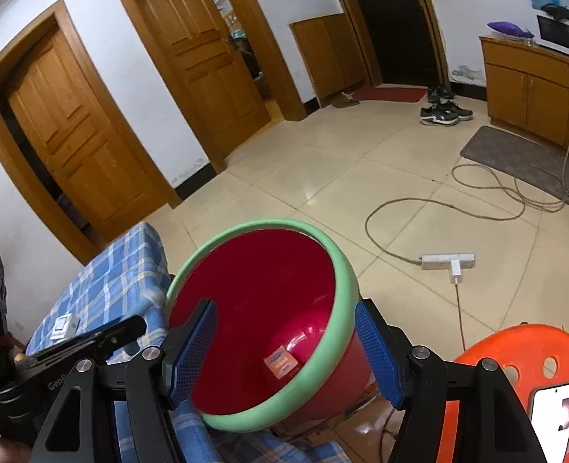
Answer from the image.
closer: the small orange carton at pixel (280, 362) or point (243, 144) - The small orange carton at pixel (280, 362)
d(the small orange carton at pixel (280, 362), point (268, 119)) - 2.5 m
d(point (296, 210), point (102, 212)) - 1.8 m
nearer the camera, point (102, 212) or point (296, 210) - Point (296, 210)
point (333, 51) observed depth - 1.9 m
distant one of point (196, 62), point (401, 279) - Point (196, 62)
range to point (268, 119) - 2.4 m
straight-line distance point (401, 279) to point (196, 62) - 2.2 m
